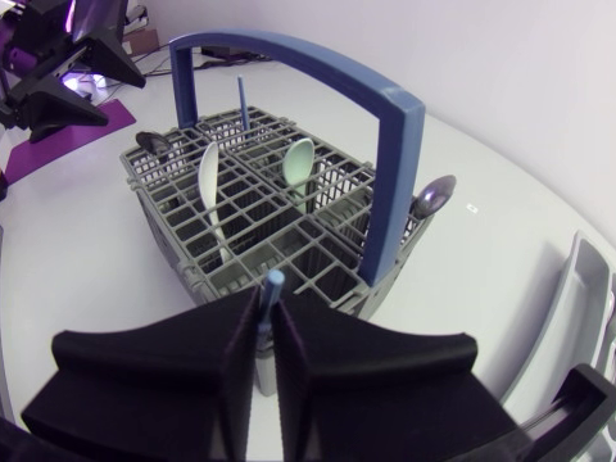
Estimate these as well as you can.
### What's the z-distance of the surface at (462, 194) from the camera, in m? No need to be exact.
About 0.41 metres

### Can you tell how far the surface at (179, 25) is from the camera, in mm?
About 1288 millimetres

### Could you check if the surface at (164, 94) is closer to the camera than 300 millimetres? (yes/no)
No

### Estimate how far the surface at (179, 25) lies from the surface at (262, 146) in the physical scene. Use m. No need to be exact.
About 1.72 metres

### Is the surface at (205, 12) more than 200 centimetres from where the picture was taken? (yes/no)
No

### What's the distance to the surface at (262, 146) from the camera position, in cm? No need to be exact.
About 23 centimetres

